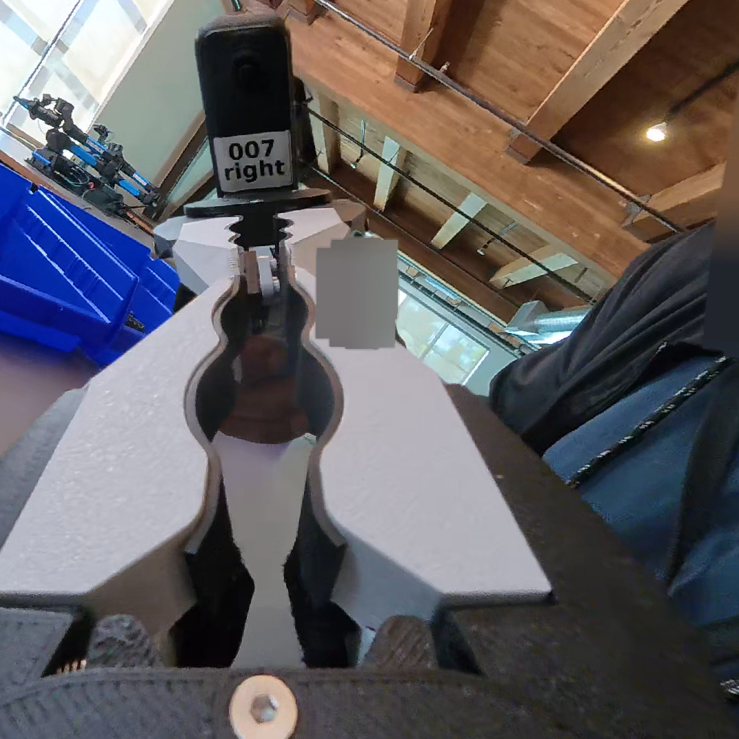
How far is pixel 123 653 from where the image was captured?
55mm

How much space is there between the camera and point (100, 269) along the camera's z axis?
1.804ft

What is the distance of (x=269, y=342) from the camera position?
24.4cm

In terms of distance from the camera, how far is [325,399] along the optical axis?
0.097m

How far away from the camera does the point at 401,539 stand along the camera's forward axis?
73mm

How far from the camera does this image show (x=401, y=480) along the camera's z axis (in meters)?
0.082

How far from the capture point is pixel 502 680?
6.2 cm

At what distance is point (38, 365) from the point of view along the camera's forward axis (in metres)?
0.444
